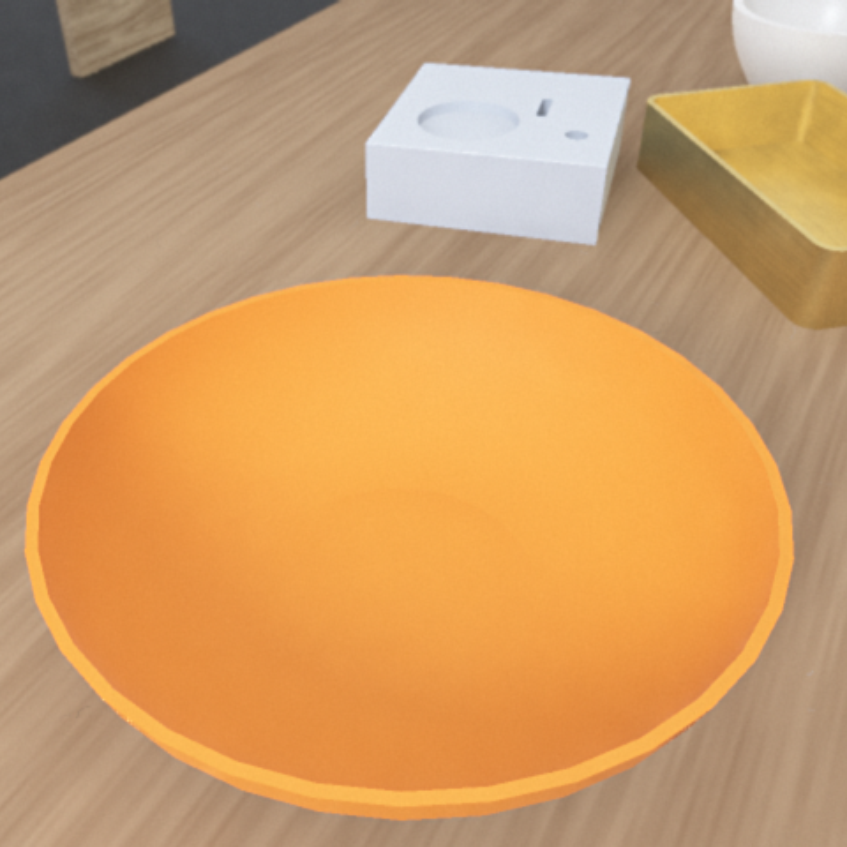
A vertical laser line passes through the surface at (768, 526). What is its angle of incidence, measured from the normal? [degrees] 74
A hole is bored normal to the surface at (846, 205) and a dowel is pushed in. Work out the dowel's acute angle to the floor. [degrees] 90
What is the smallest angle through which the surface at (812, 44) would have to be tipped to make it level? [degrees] 81
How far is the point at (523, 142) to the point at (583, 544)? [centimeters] 22.2
